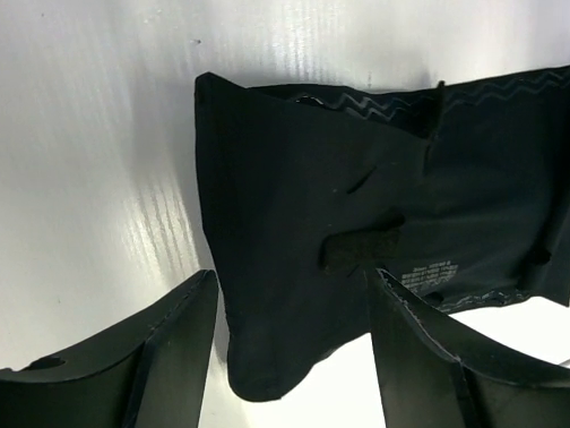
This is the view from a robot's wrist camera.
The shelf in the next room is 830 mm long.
How far is the surface at <209, 394> from where the picture was taken? I need it in centimeters. Answer: Around 25.2 cm
closest to cam between the surface at <91, 9> and the point near <372, 202>? Answer: The surface at <91, 9>
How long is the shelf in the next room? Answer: 830 mm
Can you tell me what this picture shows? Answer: A black piece of fabric with wavy lines along its edges and a small patch of pale printed text lies on a pale, shiny surface, with my two dark gripper fingers reaching in from the bottom.
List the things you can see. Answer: A black fabric item and my two dark gripper fingers on a light surface.
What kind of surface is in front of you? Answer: It's a pale, smooth surface that reflects some light.
